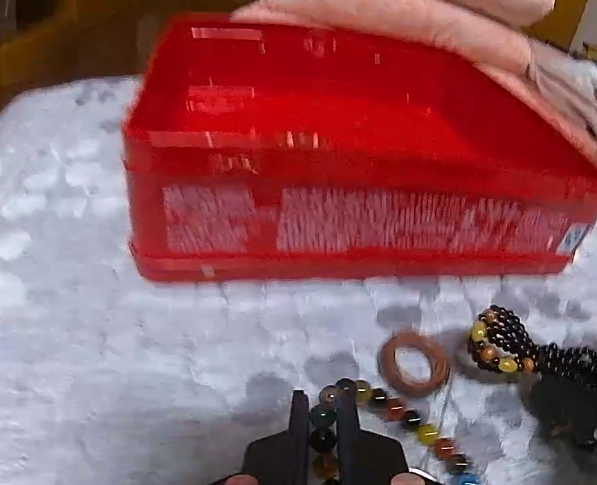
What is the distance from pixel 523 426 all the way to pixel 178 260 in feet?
0.517

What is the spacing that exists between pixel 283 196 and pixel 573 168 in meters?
0.188

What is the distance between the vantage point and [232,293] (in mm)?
179

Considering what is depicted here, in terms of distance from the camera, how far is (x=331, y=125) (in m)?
0.319

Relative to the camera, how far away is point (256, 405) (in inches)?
5.49

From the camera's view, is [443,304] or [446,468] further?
[443,304]

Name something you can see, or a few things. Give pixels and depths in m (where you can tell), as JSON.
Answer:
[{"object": "yellow-brown bead bracelet", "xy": [495, 355]}, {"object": "multicoloured bead bracelet", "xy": [426, 431]}, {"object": "brown wooden ring", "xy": [414, 363]}, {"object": "open red tin", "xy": [357, 230], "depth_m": 0.174}]

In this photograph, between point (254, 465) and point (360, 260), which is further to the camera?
point (360, 260)

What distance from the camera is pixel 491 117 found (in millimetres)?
305

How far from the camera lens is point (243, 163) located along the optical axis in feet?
0.474

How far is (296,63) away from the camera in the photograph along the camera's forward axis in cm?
33.8

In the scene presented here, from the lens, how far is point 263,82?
34.4 centimetres

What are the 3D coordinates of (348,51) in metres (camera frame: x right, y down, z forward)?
(0.041, -0.165, 0.338)

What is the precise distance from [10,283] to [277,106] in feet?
0.794

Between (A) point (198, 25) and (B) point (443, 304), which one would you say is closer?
(B) point (443, 304)

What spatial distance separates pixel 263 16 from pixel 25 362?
2.817ft

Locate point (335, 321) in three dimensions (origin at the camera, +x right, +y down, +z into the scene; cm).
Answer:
(1.6, 3.3, 17.5)

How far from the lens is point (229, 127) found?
29.4 centimetres
